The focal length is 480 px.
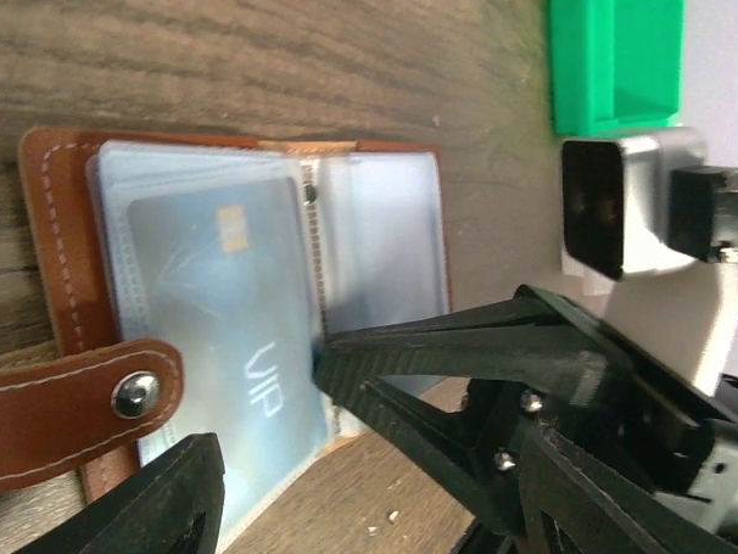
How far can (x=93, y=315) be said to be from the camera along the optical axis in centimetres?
9.5

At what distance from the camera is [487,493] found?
0.140 metres

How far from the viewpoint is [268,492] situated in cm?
13.1

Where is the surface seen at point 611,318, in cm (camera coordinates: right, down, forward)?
(8.4, 1.4, 16.3)

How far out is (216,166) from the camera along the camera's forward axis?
0.115m

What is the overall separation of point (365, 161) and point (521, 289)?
0.261ft

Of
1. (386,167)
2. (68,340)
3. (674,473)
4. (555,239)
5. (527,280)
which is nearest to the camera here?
(68,340)

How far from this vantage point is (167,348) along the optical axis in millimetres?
95

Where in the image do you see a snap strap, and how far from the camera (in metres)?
(90,398), 0.084 metres

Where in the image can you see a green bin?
[614,56]

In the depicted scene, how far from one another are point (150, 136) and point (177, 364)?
5.4cm

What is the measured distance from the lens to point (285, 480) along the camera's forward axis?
0.138m

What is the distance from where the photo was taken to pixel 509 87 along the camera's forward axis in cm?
30.6

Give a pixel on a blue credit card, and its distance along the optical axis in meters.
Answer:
(224, 319), 0.117 meters

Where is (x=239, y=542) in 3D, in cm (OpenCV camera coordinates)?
(-3.8, 7.7, 13.6)

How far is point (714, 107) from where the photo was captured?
550mm

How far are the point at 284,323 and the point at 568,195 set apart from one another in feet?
0.333

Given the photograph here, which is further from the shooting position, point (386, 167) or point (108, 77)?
point (386, 167)

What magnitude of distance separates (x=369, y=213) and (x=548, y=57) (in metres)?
0.292

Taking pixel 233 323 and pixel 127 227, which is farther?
pixel 233 323
